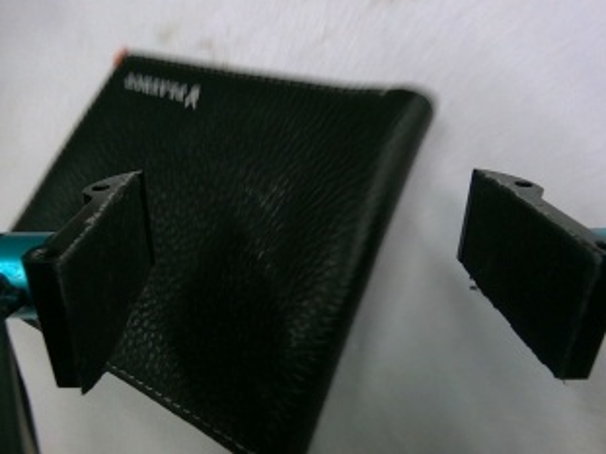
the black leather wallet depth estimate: 11.0 cm
